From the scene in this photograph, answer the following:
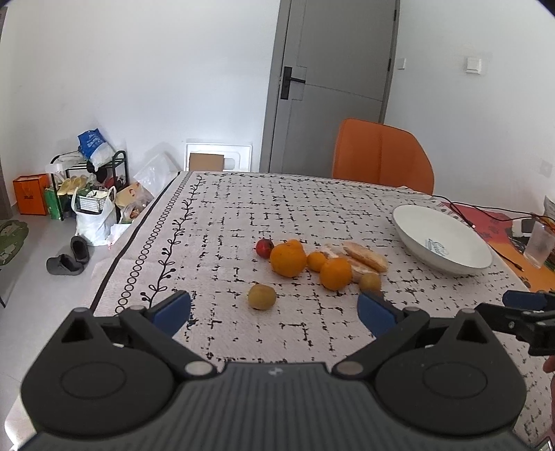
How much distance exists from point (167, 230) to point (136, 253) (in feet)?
0.22

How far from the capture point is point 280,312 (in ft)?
0.81

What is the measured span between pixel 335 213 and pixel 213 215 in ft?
0.69

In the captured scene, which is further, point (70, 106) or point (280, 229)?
point (70, 106)

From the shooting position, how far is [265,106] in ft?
5.22

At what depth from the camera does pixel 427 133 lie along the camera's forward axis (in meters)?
1.24

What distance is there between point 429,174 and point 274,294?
3.048 feet

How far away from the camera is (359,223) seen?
0.43m

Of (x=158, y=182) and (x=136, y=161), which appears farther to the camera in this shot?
(x=136, y=161)

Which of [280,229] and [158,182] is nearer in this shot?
[280,229]

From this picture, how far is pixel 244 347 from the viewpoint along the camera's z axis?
20.5 cm

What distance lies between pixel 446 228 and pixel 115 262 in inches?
21.95

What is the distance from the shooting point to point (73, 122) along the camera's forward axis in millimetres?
1388

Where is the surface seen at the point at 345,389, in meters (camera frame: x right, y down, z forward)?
(0.016, 0.037, 0.051)

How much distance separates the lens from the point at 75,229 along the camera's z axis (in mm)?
1488

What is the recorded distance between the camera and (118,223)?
1490 millimetres

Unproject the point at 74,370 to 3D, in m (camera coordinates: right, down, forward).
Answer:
(-0.053, 0.037, 0.045)

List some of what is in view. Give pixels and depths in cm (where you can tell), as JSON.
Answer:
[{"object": "red fruit", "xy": [264, 247], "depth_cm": 31.4}, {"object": "clear glass", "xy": [538, 245]}, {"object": "peeled citrus", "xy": [361, 258], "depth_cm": 31.4}, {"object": "white plate", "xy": [442, 243], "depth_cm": 40.8}, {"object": "green-brown fruit", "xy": [262, 297], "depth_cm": 24.2}, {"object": "brownish fruit", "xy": [369, 282], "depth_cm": 27.6}]
